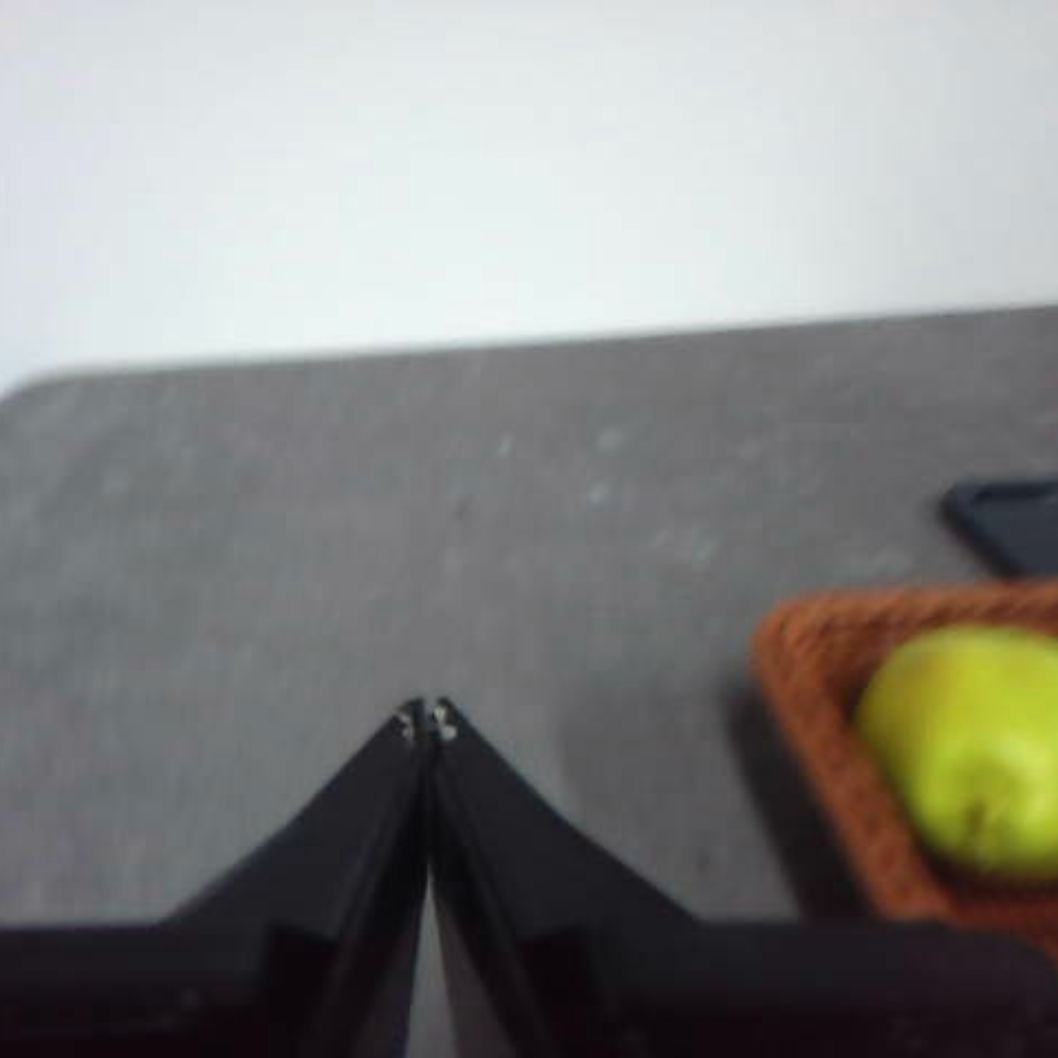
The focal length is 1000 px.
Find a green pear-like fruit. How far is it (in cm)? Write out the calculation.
Location: (986, 721)
Opposite edges: (985, 627), (985, 873)
Span in the image = 873 − 627 = 246 px
Physical span ≈ 6.8 cm
Depth = focal length × physical span / span in the image = 1000 × 6.8 / 246 = 27.6 cm
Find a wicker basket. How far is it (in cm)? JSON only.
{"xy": [818, 644], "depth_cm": 32.6}
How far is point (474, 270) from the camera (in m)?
0.747
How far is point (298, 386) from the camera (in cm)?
72.7
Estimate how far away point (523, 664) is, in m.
0.415
